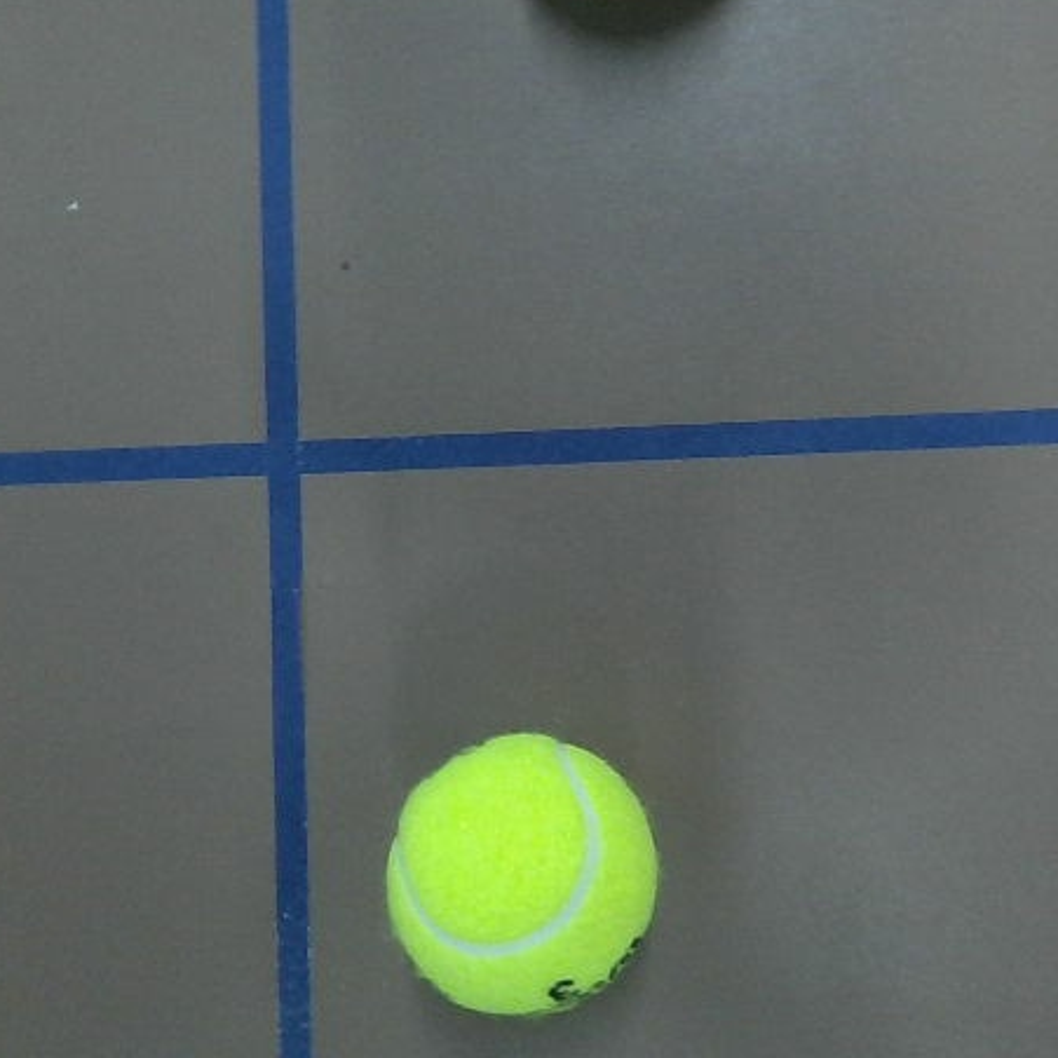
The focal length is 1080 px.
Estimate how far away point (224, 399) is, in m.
0.329
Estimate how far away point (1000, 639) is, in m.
0.309
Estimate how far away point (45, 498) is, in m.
0.333
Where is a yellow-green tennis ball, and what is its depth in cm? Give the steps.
Pixel: (519, 859)
Opposite edges: (388, 875), (655, 875)
Apparent size = 655 − 388 = 267 px
Real size ≈ 6.6 cm
Distance from the camera = focal length × real size ÷ apparent size = 1080 × 6.6 ÷ 267 = 26.7 cm
